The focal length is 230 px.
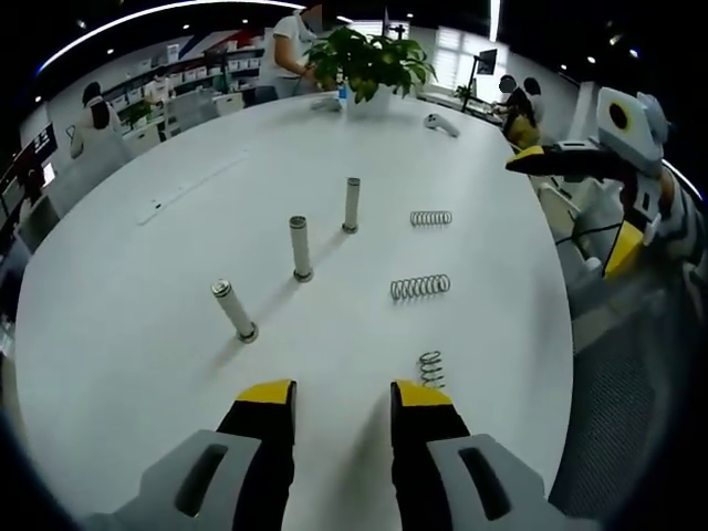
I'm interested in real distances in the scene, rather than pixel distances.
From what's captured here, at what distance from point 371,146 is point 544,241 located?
0.376m

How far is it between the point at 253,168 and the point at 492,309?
39.5cm

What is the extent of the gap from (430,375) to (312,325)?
0.310 feet

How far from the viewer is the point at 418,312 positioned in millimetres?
182

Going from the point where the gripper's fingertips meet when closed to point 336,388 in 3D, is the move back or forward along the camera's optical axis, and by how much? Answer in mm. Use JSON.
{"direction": "forward", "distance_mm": 25}

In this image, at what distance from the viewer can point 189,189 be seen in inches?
11.93

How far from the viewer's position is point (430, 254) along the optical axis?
8.92 inches

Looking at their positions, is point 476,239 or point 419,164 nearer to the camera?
point 476,239

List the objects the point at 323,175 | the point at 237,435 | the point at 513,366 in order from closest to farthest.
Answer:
the point at 237,435 < the point at 513,366 < the point at 323,175

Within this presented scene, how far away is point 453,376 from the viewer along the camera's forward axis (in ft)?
0.481

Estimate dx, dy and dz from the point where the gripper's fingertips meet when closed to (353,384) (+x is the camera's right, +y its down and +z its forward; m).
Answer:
(0.000, 0.014, 0.027)

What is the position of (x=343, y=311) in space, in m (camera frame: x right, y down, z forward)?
(-0.003, 0.029, 0.179)

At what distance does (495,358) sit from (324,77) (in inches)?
33.25

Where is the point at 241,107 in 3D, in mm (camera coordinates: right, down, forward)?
(-1367, -2154, 2216)

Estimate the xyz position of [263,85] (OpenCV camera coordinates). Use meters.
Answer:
(-0.510, -1.150, 1.006)

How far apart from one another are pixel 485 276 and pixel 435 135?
56.1 centimetres

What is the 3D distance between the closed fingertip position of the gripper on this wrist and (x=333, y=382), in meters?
0.033

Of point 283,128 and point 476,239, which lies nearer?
point 476,239

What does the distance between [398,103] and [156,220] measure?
133.0 cm

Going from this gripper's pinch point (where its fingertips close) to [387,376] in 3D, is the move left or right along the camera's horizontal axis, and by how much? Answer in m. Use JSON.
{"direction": "right", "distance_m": 0.024}

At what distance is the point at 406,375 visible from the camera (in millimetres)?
148

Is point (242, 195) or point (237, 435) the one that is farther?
point (242, 195)

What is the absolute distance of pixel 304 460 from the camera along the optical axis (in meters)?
0.107

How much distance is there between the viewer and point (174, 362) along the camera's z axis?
13.6cm

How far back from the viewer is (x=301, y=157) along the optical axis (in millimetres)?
375

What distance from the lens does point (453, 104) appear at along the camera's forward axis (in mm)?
2312

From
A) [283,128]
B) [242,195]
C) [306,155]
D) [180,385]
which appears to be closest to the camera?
[180,385]
